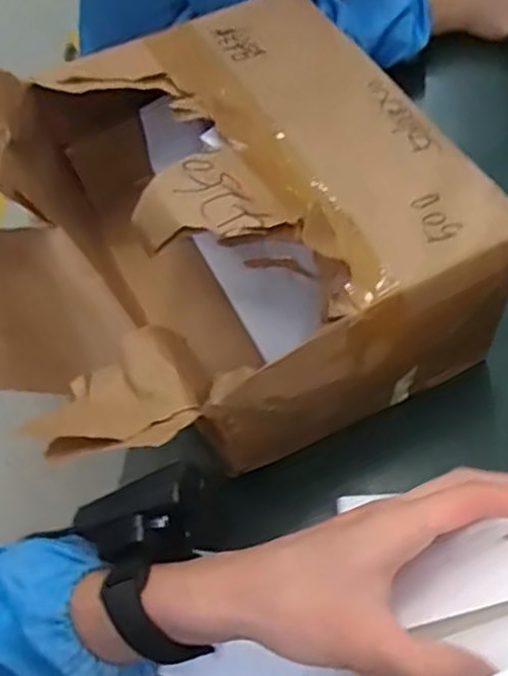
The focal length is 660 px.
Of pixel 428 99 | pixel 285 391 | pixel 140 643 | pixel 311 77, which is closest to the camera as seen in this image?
pixel 140 643

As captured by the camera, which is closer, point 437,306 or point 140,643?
point 140,643

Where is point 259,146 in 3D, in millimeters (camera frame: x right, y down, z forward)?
(7, -136, 497)

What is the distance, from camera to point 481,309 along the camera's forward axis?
46.6cm

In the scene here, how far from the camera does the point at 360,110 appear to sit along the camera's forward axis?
50.6 cm

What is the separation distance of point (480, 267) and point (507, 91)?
0.412 metres

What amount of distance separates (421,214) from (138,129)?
307 millimetres

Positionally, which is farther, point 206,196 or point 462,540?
point 206,196

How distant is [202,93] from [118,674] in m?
0.403

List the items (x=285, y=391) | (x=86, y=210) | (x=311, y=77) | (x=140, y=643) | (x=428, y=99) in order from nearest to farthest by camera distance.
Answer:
(x=140, y=643) → (x=285, y=391) → (x=311, y=77) → (x=86, y=210) → (x=428, y=99)

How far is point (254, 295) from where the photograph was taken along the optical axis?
0.628 metres

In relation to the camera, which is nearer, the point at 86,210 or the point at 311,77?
the point at 311,77

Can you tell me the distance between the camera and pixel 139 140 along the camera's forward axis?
2.119 feet

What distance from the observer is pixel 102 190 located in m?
0.680

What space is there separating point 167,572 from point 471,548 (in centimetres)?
15.2

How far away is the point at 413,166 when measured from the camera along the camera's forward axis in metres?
0.470

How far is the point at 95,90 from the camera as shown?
0.584 meters

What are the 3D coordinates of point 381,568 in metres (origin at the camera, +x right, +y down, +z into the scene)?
(0.056, 0.101, 0.275)

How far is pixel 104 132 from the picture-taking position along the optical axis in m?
0.632

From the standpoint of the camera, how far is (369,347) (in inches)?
16.97

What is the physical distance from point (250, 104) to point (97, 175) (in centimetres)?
19.8

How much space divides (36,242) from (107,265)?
0.441 ft

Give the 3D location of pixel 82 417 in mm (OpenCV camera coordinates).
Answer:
(-101, 50, 404)
